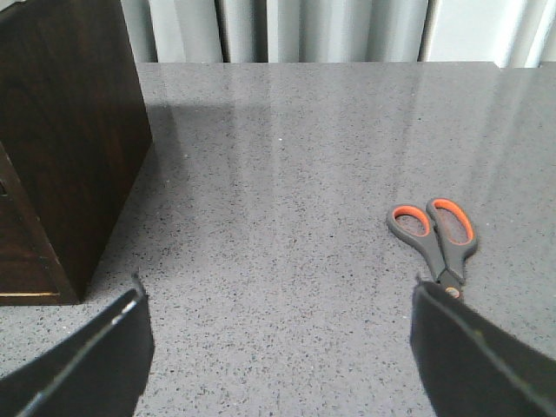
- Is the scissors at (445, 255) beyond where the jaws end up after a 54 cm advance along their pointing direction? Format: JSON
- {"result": false}
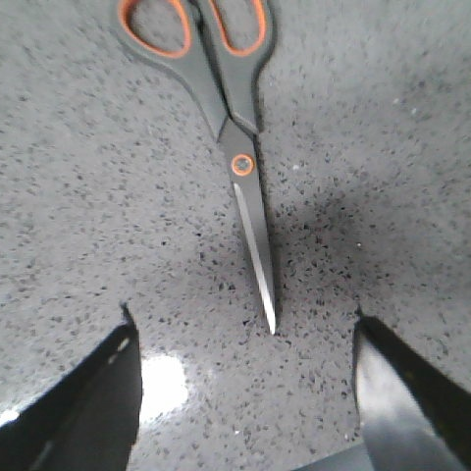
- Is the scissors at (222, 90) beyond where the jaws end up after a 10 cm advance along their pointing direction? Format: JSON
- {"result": true}
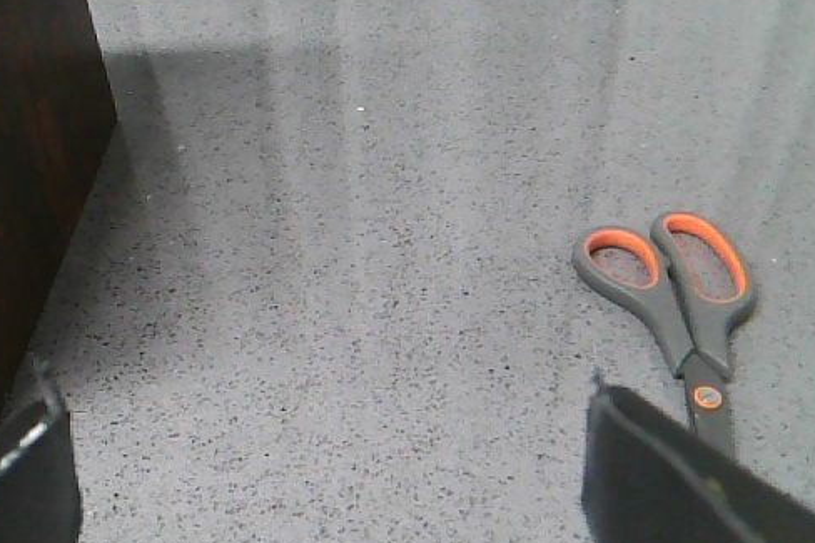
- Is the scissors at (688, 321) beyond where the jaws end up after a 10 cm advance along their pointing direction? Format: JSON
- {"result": true}
